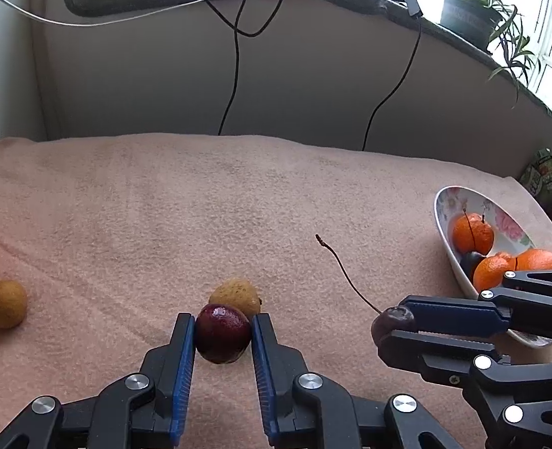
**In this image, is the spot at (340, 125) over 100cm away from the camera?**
no

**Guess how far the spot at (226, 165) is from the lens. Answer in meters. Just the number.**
0.259

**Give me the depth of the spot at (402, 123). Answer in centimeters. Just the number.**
49.9

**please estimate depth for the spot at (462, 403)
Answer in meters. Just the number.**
0.147

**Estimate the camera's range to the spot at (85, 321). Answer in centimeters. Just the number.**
13.4

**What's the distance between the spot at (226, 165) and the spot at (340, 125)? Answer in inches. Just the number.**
11.0

